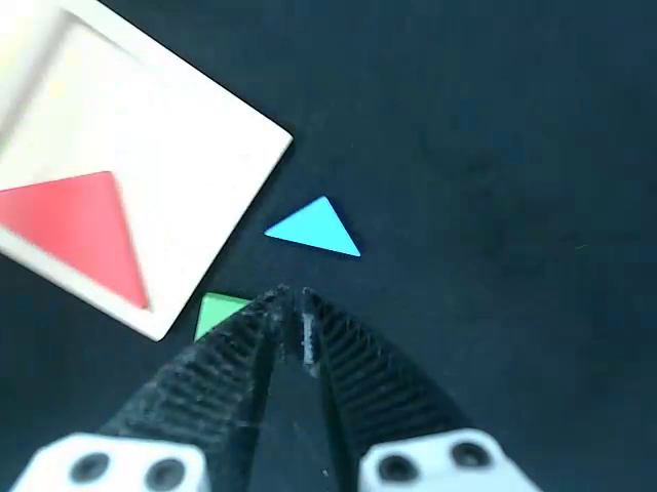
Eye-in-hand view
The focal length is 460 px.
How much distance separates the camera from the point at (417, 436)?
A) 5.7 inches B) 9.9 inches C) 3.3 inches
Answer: C
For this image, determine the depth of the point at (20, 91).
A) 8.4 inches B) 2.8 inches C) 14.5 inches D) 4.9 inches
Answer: A
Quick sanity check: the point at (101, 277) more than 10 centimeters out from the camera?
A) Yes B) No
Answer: A
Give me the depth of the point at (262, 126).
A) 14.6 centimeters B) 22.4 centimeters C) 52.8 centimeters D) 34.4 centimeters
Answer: B
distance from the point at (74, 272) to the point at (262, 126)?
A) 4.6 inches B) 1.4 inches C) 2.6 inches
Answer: A
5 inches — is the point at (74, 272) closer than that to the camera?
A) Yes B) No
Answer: B
